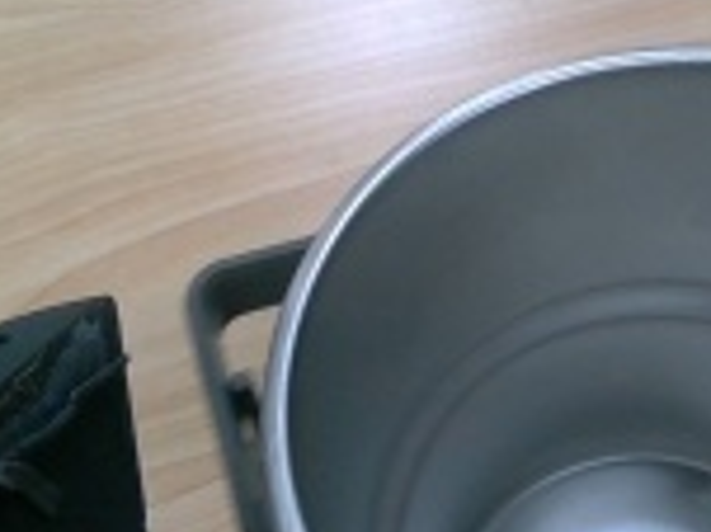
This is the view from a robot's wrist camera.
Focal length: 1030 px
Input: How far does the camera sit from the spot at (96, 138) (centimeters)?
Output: Approx. 29.3 centimeters
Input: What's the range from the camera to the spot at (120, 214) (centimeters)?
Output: Approx. 27.6 centimeters
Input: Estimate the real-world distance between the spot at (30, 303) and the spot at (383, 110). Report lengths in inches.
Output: Approx. 4.0 inches
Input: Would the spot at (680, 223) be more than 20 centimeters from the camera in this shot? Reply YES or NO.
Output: NO
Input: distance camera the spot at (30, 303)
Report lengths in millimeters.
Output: Approx. 263 millimeters
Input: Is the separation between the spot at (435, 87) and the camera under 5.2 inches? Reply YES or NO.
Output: NO
